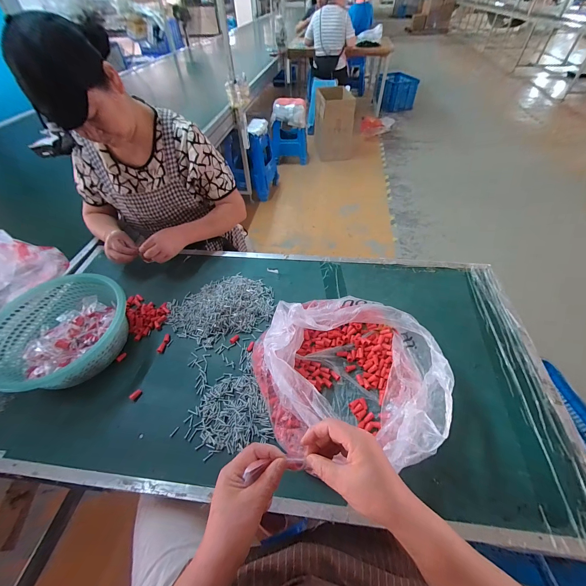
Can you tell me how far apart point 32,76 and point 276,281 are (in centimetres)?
65.5

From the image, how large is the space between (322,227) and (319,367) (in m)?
1.797

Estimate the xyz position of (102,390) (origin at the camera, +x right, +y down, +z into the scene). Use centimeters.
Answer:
(-40.6, 20.8, 56.7)

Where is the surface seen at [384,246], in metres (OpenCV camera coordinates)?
(0.672, -0.339, 1.952)

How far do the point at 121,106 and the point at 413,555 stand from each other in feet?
3.194

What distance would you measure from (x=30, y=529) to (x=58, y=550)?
20.3cm

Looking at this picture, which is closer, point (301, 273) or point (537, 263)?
point (301, 273)

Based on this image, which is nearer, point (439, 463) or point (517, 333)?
point (439, 463)

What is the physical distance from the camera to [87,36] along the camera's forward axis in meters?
0.593

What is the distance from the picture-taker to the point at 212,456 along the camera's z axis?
0.483 m

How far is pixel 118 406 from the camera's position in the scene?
1.792 ft

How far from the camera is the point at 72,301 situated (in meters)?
0.666

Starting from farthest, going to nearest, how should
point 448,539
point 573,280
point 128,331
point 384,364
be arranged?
1. point 573,280
2. point 128,331
3. point 384,364
4. point 448,539

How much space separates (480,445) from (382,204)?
7.323 feet

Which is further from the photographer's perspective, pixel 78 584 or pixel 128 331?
pixel 78 584

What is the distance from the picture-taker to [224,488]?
0.302 meters

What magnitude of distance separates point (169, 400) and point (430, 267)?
74.6cm

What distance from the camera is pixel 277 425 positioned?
49.7 cm

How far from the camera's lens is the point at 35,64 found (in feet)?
1.722

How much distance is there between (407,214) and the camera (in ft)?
7.442

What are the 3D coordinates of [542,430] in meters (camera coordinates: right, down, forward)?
(0.459, 0.253, 0.490)

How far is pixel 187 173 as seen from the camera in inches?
30.73

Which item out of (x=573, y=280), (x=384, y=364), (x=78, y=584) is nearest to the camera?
(x=384, y=364)
